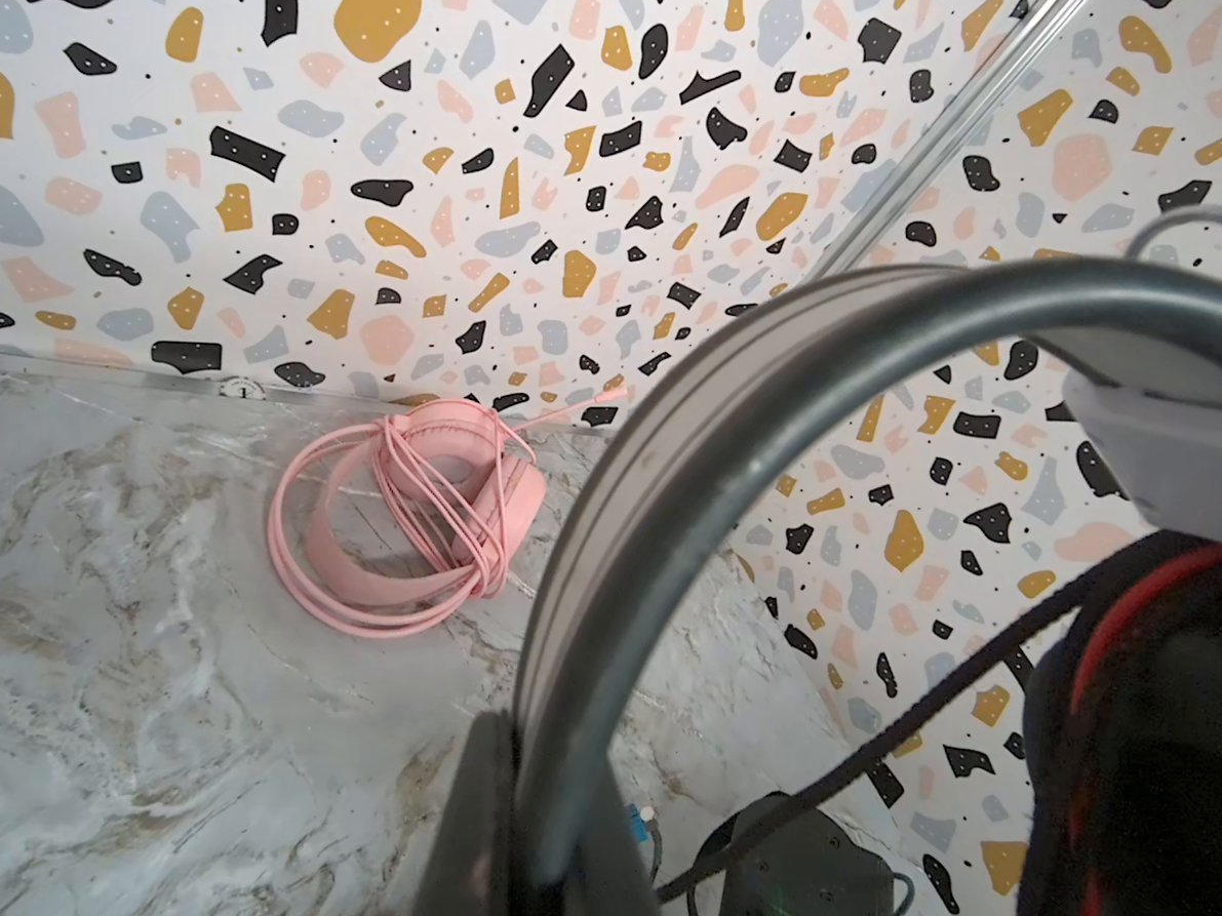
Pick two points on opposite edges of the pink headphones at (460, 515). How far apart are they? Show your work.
True size: about 15.8 cm
Edge pixels: (427, 404), (484, 595)
Apparent size = sqrt((484 - 427)^2 + (595 - 404)^2) = 199 px
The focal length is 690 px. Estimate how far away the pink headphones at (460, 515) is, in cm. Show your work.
Distance from the camera = focal length * true size / apparent size = 690 * 15.8 / 199 = 54.8 cm
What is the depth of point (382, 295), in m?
0.66
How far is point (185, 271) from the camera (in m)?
0.56
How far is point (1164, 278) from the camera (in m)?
0.08
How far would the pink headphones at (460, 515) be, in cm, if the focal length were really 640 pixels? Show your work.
Distance from the camera = focal length * true size / apparent size = 640 * 15.8 / 199 = 50.8 cm
